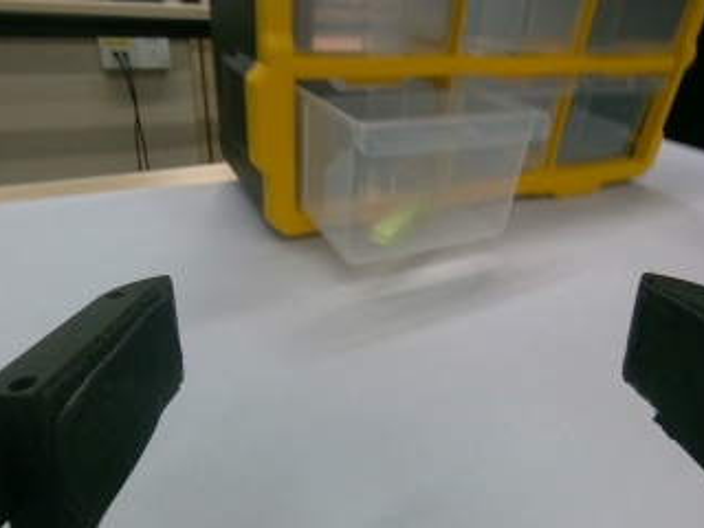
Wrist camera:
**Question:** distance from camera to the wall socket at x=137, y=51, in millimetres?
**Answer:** I'd say 1266mm.

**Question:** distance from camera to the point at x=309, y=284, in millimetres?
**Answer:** I'd say 288mm.

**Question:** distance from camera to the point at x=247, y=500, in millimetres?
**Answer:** I'd say 169mm.

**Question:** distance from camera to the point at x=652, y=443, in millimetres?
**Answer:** I'd say 203mm.

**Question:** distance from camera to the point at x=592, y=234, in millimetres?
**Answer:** I'd say 374mm.

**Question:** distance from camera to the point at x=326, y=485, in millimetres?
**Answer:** I'd say 176mm.

